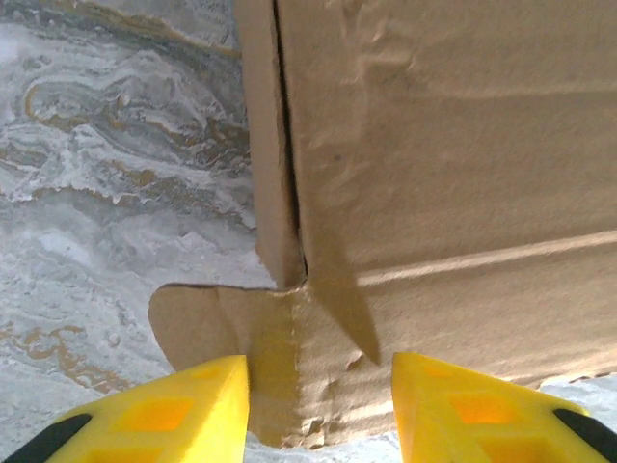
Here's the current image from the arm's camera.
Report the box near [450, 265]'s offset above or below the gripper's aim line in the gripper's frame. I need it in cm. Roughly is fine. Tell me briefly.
You'd move 2 cm up.
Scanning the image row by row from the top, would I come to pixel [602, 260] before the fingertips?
Yes.
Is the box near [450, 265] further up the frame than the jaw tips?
Yes.
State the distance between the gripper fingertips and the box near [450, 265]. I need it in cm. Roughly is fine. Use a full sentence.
From the end effector fingertips to the box near [450, 265] it is 4 cm.
